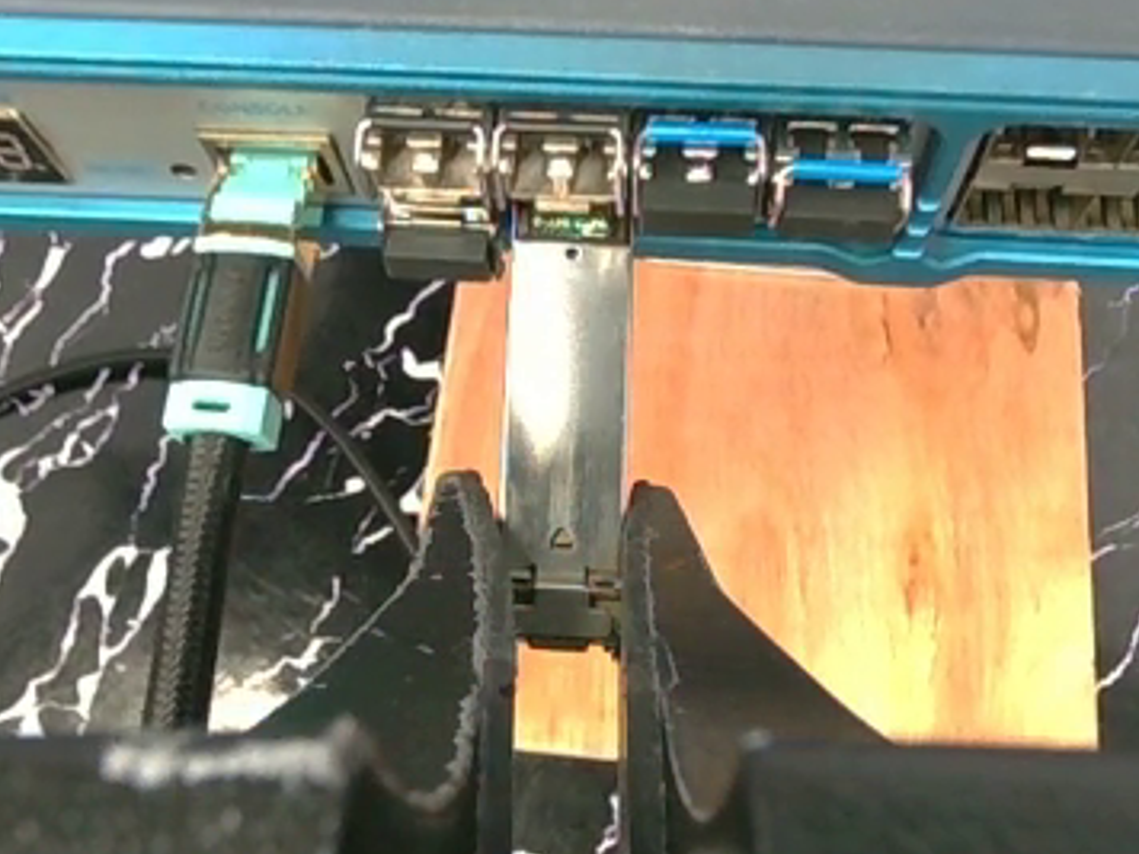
Q: Which side edge, right or left, would the wooden board located at [871, 452] leave the frame through if it took the shortest horizontal path out?
A: Right
Q: If this photo were rotated 90 degrees clockwise, would the wooden board located at [871, 452] end up nearer the top or bottom?
A: Bottom
